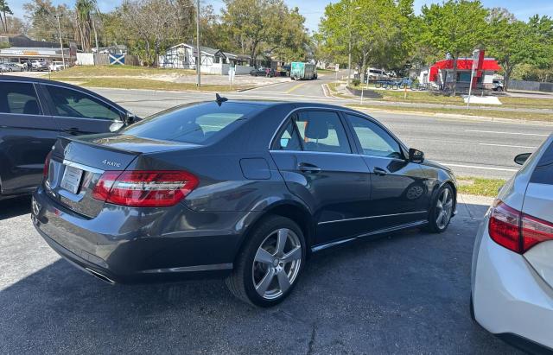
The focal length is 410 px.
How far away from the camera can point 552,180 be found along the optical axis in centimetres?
231

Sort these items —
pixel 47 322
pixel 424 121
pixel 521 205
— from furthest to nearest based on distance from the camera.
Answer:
pixel 424 121
pixel 47 322
pixel 521 205

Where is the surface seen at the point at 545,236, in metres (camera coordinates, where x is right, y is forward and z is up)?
(1.37, 2.10, -0.30)

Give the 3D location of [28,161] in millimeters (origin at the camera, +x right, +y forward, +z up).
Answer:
(-2898, 4793, 192)

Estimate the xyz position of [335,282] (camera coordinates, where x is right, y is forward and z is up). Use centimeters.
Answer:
(53, 366, -93)

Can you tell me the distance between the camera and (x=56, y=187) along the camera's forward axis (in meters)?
3.09

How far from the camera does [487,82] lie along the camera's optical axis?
5353 cm

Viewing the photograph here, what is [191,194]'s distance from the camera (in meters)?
2.61

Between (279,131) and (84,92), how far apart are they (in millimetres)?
3524

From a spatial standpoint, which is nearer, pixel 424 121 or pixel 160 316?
pixel 160 316

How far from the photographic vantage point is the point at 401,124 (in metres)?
16.9

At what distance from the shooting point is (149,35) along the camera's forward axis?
6575cm

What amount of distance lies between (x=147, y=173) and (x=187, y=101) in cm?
2140

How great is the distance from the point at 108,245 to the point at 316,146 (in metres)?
1.87

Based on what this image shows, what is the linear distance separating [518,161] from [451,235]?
131 cm

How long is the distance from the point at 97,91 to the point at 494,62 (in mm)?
48052

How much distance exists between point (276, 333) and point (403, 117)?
19233 millimetres

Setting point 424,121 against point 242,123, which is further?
point 424,121

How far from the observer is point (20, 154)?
4730 millimetres

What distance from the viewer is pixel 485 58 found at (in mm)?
56406

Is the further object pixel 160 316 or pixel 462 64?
pixel 462 64

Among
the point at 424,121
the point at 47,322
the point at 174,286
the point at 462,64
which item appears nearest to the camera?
the point at 47,322

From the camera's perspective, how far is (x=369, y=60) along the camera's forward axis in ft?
180
